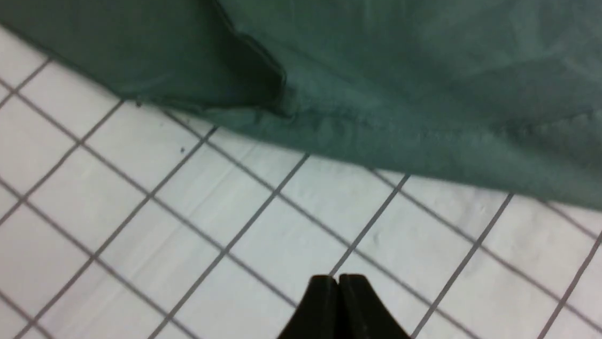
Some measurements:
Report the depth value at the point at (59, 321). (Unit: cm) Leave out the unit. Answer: 23.3
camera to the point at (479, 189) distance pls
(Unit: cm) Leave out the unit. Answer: 25.3
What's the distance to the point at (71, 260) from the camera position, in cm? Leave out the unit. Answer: 24.2
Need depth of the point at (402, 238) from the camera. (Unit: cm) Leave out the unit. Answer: 24.5
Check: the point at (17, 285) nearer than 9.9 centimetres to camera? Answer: no
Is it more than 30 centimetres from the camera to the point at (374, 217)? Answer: no
